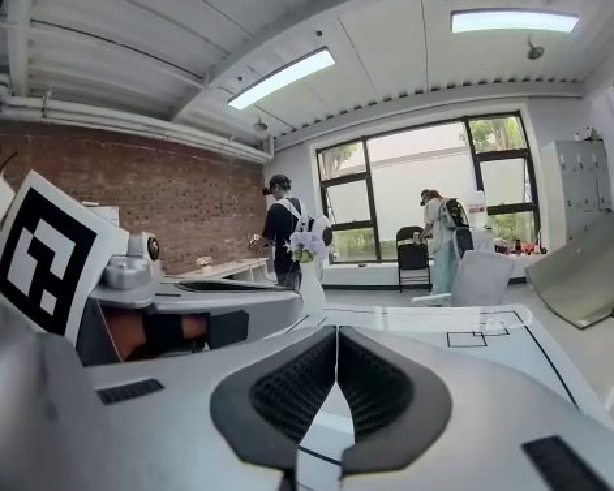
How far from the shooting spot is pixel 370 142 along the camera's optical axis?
2.942m

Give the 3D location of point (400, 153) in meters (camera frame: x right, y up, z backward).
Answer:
(1.476, 1.494, -2.719)

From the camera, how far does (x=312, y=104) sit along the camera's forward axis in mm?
2428

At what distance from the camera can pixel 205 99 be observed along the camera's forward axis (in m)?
2.020

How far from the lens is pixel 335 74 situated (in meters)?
1.805

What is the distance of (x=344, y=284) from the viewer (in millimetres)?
3285

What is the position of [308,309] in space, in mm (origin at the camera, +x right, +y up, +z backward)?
(1, -238, -724)

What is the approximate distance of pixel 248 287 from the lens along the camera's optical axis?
0.167 m

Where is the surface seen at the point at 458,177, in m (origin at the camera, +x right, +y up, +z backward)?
(2.230, 1.007, -2.299)

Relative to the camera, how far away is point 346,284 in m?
3.269

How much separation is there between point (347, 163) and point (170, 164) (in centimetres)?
273.5

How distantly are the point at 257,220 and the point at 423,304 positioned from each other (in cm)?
313.3

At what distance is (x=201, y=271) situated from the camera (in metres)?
2.486

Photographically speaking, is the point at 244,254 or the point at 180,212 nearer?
the point at 180,212

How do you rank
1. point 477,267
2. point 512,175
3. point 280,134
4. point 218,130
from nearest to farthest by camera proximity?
1. point 477,267
2. point 512,175
3. point 218,130
4. point 280,134

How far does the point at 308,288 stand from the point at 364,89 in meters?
2.680

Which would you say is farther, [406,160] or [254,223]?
[254,223]

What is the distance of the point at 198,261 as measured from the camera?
7.486ft

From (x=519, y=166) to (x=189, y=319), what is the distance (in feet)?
12.377

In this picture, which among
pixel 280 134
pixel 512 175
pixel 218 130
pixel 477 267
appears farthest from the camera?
pixel 280 134

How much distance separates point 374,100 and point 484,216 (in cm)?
221.4

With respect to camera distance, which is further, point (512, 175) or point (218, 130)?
point (218, 130)

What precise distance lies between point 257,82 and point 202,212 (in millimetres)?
1935
